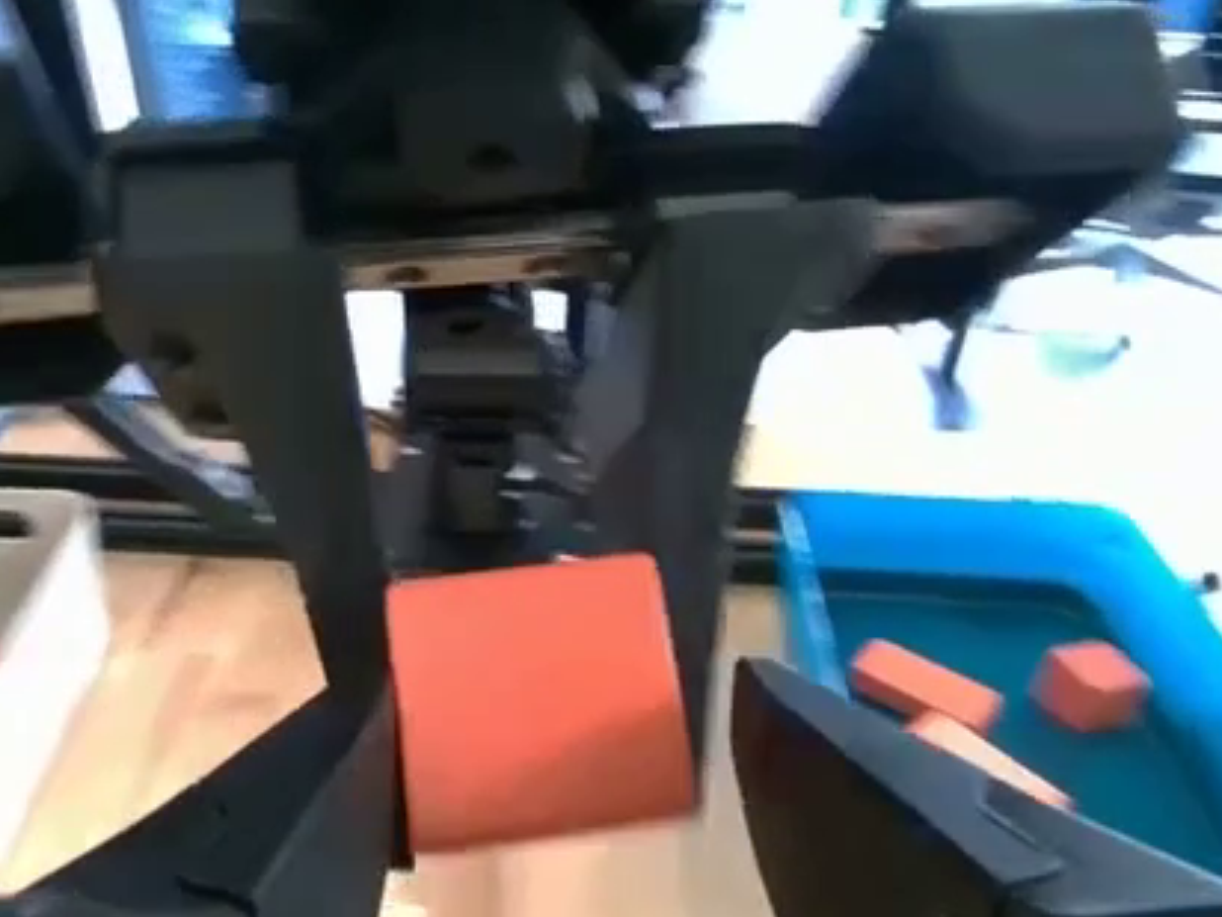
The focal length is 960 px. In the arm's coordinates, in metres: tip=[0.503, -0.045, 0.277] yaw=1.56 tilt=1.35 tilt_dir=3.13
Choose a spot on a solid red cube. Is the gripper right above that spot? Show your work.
Solid red cube: at (1090, 681)
Going straight down, the gripper lands at: (576, 694)
Gap right in the picture ≈ 0.282 m
Gap up in the picture ≈ 0.264 m
Picture right, in the arm's axes = (cos(yaw), sin(yaw)) = (cos(1.56), sin(1.56)) = (0.011, 1.000)
Picture up, in the arm's axes = (-sin(yaw), cos(yaw)) = (-1.000, 0.011)
Move = gap right × picture right + gap up × picture up = 0.282 × (0.011, 1.000) + 0.264 × (-1.000, 0.011) = (-0.261, 0.285) m
New position = tip + move = (0.503, -0.045) + (-0.261, 0.285) = (0.242, 0.240) m
Distance to move = √((-0.261)² + 0.285²) = 0.386 m
Lined up (within 0.02 m)? 0.386 ≥ 0.02, so no
